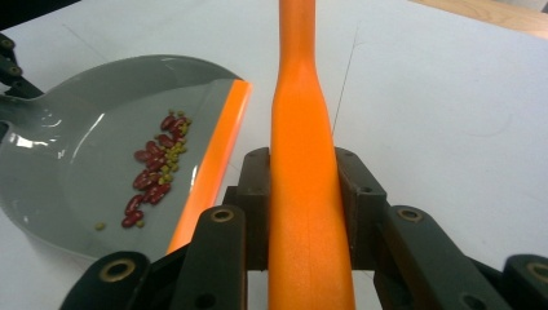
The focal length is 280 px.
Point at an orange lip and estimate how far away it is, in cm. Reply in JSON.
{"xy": [213, 155], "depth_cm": 21.3}
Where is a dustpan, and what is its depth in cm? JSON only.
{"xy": [78, 141], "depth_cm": 23.2}
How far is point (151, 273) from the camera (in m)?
0.060
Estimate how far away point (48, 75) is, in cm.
29.0
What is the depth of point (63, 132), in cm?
23.9
